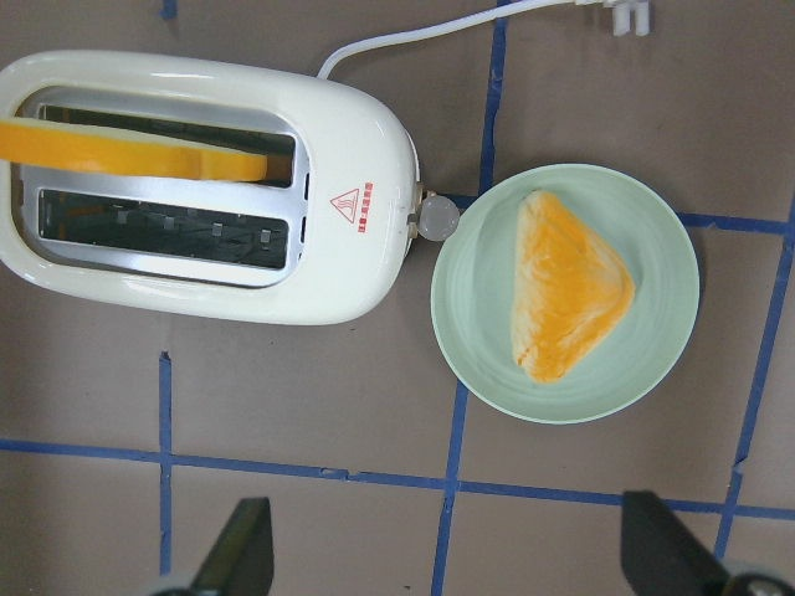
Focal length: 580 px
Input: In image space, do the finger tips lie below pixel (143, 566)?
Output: No.
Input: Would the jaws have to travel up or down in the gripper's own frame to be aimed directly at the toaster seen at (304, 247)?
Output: Up.
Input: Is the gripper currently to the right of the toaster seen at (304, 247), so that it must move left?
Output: Yes.
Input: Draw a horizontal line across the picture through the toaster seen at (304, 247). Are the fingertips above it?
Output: No.
